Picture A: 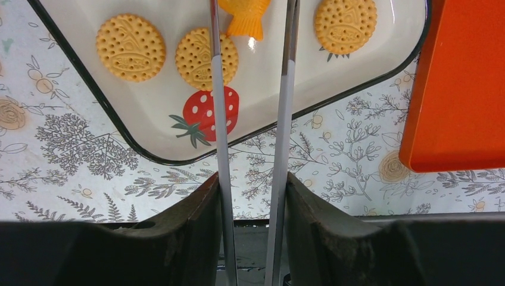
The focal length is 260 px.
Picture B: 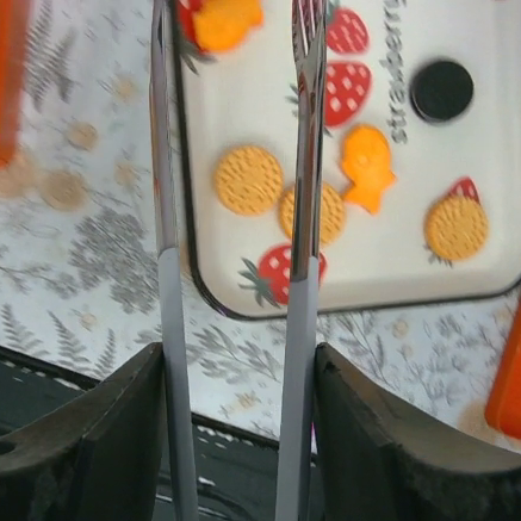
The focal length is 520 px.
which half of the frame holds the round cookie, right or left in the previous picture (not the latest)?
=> Left.
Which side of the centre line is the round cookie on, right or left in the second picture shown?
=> Right.
